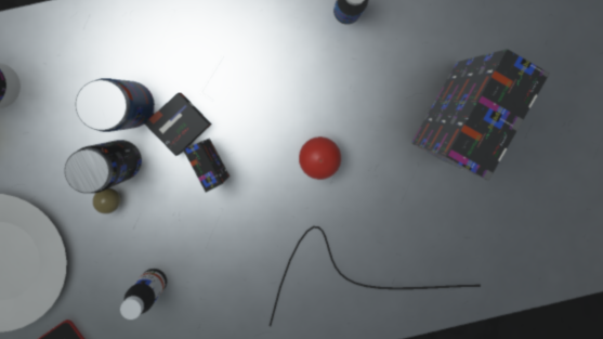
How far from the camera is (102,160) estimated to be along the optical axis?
729mm

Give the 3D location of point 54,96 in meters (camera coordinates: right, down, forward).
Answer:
(-0.408, -0.121, 0.857)

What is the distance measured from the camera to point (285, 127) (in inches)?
33.97

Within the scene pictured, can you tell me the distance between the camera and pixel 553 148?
0.867m

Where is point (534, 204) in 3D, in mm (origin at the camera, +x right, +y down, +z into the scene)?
(402, 60, 880)

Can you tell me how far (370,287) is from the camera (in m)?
0.896

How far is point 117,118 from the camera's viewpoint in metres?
0.731

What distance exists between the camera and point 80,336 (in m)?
0.904

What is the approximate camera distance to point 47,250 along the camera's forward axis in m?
0.881

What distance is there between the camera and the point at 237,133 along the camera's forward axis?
86.4 cm

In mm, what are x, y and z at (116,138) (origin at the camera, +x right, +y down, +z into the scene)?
(-309, -53, 866)

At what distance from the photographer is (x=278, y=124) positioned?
0.862 meters
